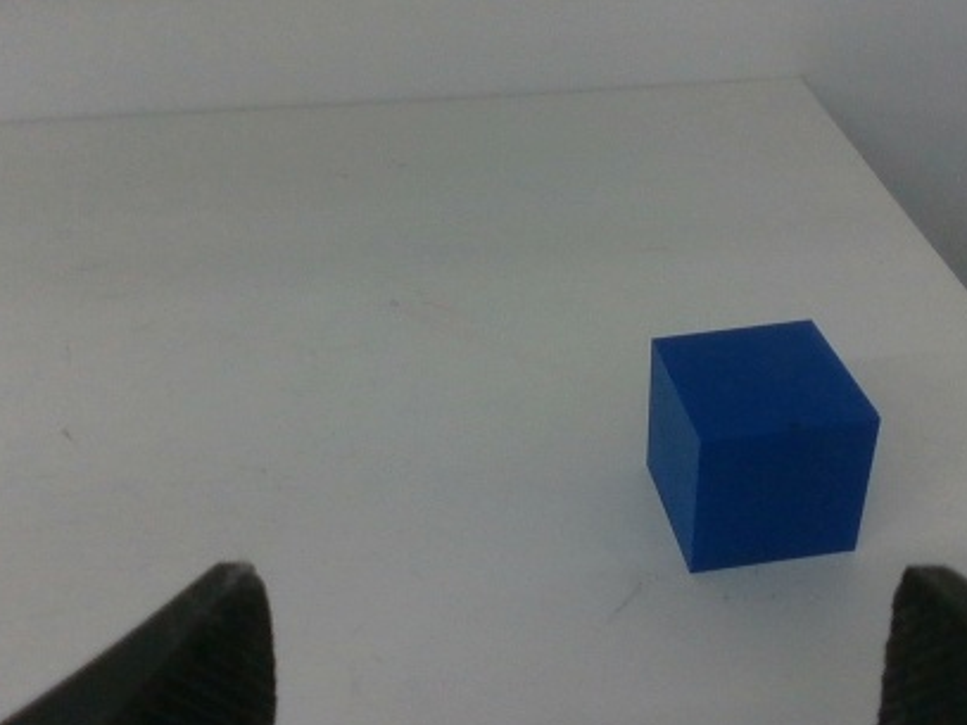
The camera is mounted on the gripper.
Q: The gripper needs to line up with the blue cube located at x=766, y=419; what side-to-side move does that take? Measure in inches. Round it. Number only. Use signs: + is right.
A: 2
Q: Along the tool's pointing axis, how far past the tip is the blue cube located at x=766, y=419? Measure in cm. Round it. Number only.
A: 17
